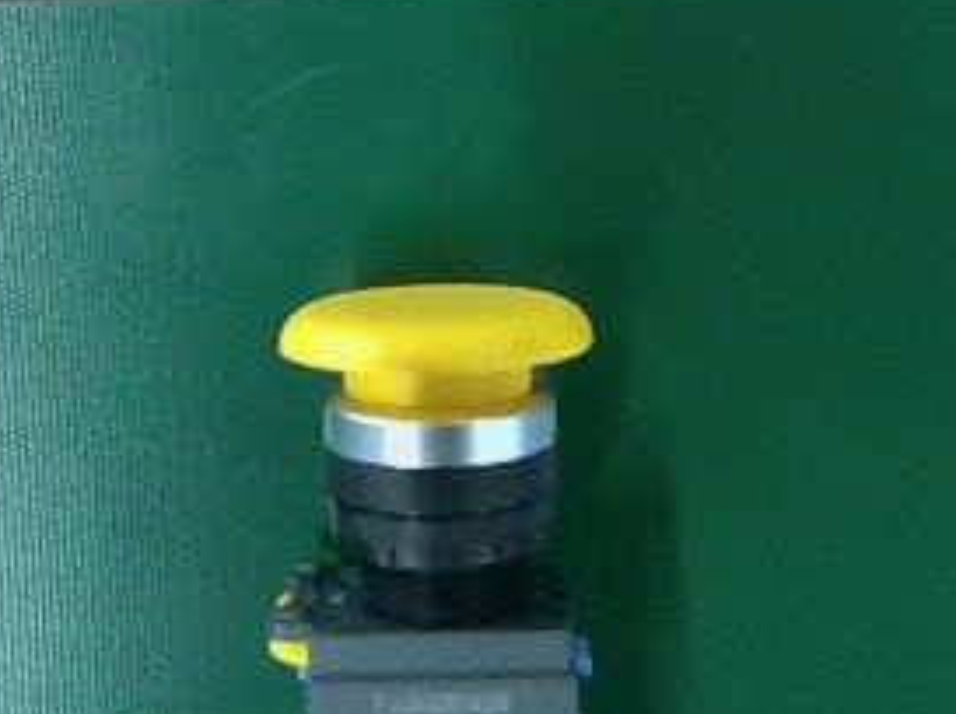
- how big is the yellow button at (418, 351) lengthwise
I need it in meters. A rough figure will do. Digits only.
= 0.04
